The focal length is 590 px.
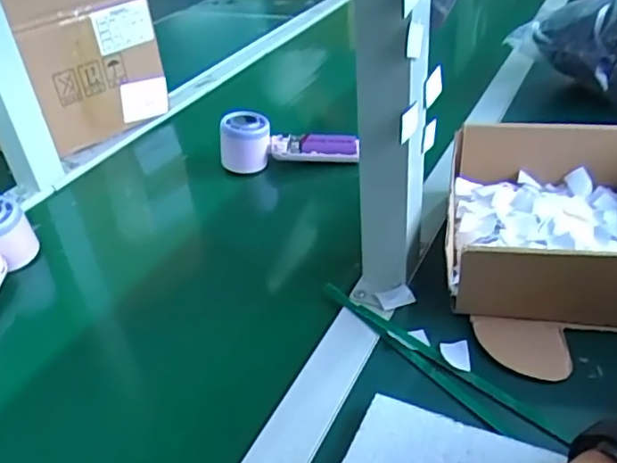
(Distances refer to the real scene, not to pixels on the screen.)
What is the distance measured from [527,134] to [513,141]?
0.015 metres

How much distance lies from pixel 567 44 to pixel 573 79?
8.7 centimetres

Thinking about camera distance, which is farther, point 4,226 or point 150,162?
point 150,162

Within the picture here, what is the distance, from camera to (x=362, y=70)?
41.2cm

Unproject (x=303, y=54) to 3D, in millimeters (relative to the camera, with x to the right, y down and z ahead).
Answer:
(-11, -410, 1387)

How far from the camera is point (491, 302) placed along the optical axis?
453mm

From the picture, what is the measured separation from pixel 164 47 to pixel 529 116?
0.849m

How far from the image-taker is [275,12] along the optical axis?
1.264 metres

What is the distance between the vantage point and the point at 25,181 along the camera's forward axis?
0.683 metres

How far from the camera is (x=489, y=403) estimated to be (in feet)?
1.313

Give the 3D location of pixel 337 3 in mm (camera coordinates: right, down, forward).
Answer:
(62, -485, 1272)

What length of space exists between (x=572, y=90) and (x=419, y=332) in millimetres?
549

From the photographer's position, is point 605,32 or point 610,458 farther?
point 605,32

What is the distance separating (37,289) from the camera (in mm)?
596

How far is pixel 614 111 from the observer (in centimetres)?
73.6

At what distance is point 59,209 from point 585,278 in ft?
1.879

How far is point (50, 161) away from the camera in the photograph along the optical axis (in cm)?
68.4

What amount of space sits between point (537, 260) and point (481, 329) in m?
0.071

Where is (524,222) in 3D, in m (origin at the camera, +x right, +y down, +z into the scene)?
(0.189, -0.008, 0.515)

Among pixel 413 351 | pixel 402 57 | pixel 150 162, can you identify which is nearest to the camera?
pixel 402 57

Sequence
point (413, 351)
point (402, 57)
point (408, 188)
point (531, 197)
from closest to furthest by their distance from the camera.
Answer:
point (402, 57), point (413, 351), point (408, 188), point (531, 197)

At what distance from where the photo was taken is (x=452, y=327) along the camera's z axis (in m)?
0.458
